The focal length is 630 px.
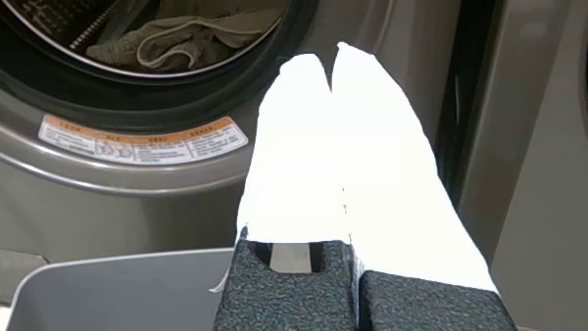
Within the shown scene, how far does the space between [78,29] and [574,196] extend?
2.105ft

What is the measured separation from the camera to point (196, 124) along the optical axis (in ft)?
2.310

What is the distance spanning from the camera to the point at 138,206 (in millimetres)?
753

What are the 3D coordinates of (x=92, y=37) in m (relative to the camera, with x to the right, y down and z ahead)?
(-0.278, -0.176, 0.851)

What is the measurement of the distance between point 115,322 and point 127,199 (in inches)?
5.41

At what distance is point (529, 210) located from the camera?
25.88 inches

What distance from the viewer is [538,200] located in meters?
0.646

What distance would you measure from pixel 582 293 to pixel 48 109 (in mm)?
631

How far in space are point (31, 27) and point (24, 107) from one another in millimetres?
105

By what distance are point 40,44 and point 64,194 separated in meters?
0.187

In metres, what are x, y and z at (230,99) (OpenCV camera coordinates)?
(-0.069, -0.072, 0.676)

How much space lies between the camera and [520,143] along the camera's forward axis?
0.613 m

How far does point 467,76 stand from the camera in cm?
63.9

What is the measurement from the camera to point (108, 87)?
0.760 metres

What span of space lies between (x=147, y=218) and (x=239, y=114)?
0.181m

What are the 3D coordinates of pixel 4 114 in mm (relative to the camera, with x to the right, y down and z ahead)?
(-341, -61, 732)

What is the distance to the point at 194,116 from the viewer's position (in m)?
0.698

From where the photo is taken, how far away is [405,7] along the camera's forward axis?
0.549 meters
